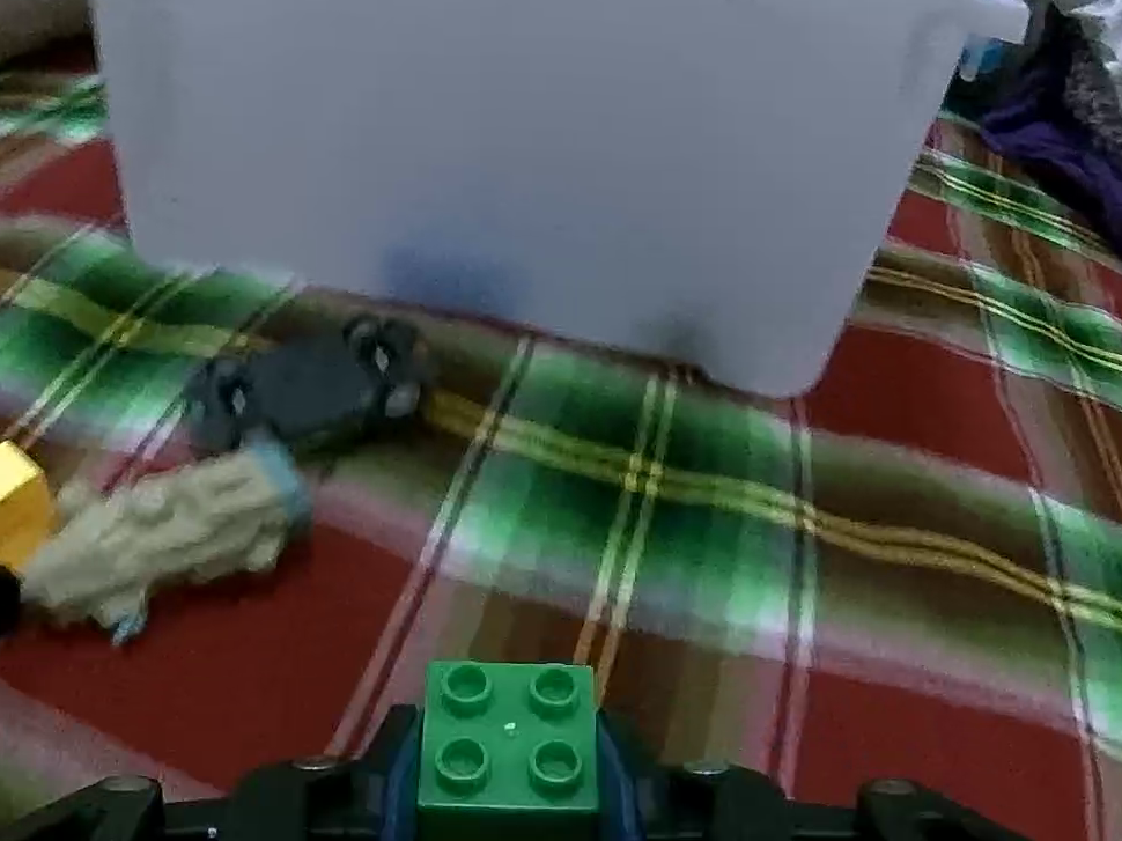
- Copying the photo's arrangement of the green brick seen at 507,752 and the car onto a shelf, which side would the car occupy, right or left?
- left
- Considering only the car and the green brick seen at 507,752, is the green brick seen at 507,752 in the background or the foreground?
- the foreground
- Using the usual image convention with the origin at the top-left corner, which has a smaller row index: the car or the green brick seen at 507,752?
- the car
- If the camera image were flipped horizontally, on which side of the car would the green brick seen at 507,752 appear, right or left?
- left
- With a depth crop keeping only points farther than some threshold, which of the green brick seen at 507,752 or the car could be kept while the other is removed?
- the car
